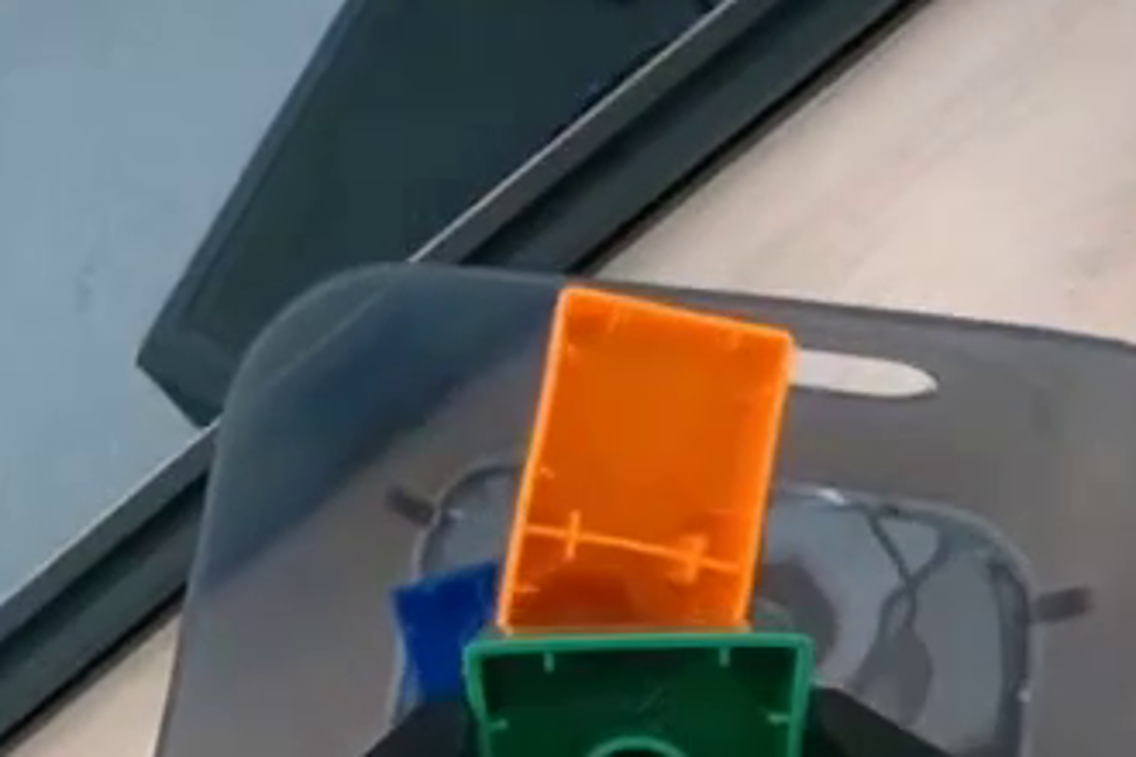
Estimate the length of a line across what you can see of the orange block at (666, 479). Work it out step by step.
True size ≈ 2.4 cm
Edge pixels: (529, 455), (769, 498)
Size in the image = √((769 − 529)² + (498 − 455)²) = 244 px
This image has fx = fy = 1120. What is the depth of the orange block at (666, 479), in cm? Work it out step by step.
Depth = focal length × true size / size in the image = 1120 × 2.4 / 244 = 11.0 cm
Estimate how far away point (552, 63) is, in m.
0.593
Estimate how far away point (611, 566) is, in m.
0.110
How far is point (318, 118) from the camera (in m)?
0.614
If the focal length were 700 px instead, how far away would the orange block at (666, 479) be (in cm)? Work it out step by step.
Depth = focal length × true size / size in the image = 700 × 2.4 / 244 = 6.9 cm
